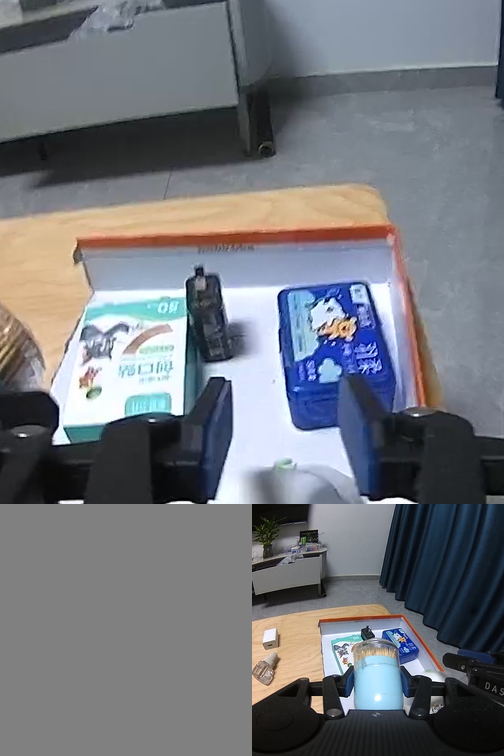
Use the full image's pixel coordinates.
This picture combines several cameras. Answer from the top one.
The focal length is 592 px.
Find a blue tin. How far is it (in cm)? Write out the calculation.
Pixel: (334, 351)
Endpoints: (282, 362), (388, 348)
Size in pixels = sqrt((388 - 282)^2 + (362 - 348)^2) = 107 px
Actual size ≈ 5.8 cm
Depth = focal length * actual size / size in pixels = 592 * 5.8 / 107 = 32.1 cm
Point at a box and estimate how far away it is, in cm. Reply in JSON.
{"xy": [239, 240], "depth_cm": 39.8}
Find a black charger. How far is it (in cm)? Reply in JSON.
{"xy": [212, 319], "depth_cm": 34.1}
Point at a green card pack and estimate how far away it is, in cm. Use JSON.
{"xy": [133, 367], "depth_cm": 32.0}
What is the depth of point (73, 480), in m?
0.087
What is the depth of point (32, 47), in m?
1.165
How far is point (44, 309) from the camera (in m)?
0.424
